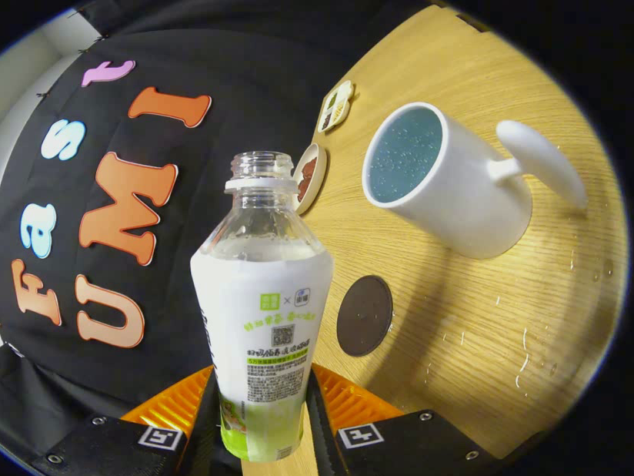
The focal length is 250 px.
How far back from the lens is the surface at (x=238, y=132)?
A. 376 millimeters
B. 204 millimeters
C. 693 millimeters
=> C
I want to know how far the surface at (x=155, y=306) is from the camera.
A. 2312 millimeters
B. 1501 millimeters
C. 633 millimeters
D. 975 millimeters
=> C
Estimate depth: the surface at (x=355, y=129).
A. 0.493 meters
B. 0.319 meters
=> A
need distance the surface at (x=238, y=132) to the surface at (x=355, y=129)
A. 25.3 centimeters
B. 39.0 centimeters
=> B
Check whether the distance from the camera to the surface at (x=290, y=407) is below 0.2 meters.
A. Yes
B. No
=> A
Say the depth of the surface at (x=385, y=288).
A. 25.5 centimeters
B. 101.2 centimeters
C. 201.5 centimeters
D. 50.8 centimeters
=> A
